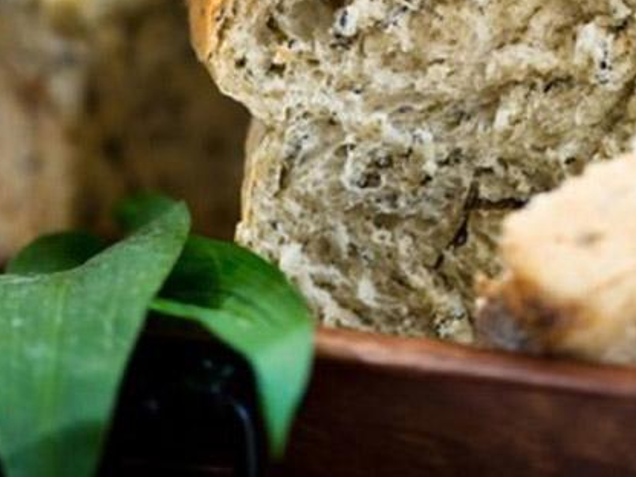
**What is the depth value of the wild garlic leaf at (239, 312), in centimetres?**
50.9 centimetres from the camera.

